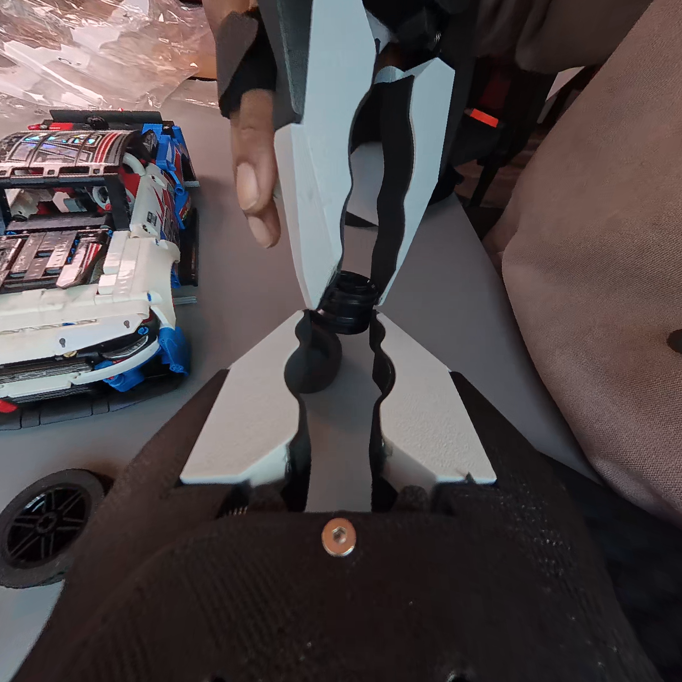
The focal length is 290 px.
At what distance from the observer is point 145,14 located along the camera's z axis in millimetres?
400

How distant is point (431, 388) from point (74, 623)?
0.086m

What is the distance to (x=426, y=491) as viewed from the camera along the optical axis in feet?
0.210

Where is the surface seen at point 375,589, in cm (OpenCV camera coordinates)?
(0.5, 3.8, 4.4)

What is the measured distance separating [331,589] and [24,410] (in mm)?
200

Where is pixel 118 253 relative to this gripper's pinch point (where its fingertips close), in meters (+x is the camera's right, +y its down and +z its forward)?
(-0.131, -0.037, 0.016)

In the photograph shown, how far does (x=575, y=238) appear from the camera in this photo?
7.03 inches

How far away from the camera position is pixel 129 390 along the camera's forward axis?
6.48 inches

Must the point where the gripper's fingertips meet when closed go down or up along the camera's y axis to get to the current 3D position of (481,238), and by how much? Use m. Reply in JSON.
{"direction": "up", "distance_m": 0.122}

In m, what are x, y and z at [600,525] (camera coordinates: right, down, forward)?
(0.123, 0.087, 0.135)

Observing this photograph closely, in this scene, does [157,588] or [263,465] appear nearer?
[157,588]

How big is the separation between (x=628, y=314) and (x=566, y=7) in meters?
0.251

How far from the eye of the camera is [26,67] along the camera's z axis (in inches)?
13.11

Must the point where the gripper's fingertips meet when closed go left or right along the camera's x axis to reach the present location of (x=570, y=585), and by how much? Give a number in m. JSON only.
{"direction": "right", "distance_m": 0.038}

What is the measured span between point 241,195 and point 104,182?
0.131m

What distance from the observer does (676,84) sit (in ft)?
0.470

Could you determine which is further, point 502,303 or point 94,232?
point 502,303

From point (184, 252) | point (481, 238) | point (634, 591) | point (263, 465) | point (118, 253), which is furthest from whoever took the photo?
point (481, 238)

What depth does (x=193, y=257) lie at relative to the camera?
234 millimetres

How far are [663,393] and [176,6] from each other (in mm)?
706

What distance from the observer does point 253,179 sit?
0.375 ft

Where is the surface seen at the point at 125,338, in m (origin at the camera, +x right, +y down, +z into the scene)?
(-0.112, -0.001, 0.148)

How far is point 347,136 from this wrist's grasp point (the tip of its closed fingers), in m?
0.078

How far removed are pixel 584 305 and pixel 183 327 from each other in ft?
0.852

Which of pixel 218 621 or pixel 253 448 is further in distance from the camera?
pixel 253 448

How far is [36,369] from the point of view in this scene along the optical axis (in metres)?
0.137

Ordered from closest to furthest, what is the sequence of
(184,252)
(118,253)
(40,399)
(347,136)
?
(347,136) < (40,399) < (118,253) < (184,252)
